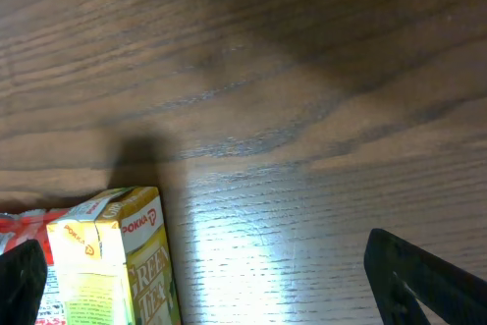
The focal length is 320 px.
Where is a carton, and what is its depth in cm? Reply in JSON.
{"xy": [122, 265], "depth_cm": 14.2}
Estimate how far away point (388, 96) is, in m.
0.153
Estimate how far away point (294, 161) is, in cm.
16.9
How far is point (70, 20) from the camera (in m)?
0.191
